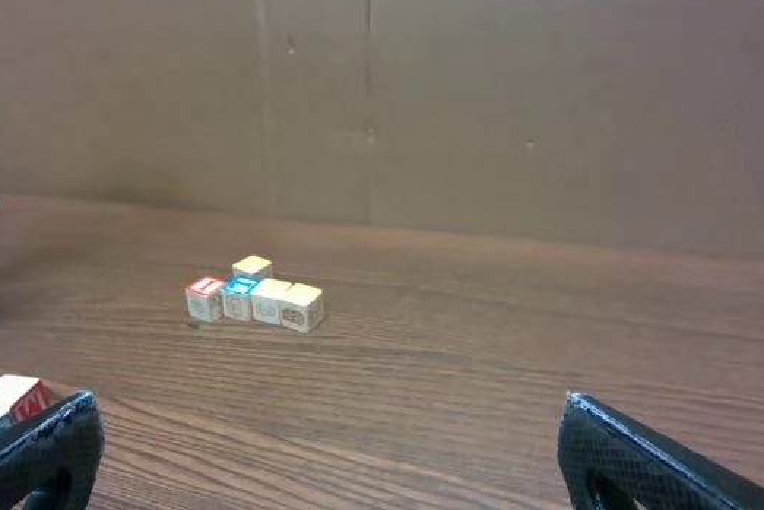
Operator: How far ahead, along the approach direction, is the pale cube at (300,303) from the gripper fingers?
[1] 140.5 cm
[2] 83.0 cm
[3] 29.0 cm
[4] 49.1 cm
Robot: [3]
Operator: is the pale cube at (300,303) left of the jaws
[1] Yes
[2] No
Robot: [1]
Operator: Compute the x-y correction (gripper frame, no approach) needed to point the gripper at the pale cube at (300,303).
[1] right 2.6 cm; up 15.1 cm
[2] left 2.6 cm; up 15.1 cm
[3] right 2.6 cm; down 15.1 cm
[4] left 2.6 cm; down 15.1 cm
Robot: [4]
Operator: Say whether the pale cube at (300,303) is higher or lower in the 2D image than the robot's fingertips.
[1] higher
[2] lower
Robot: [1]
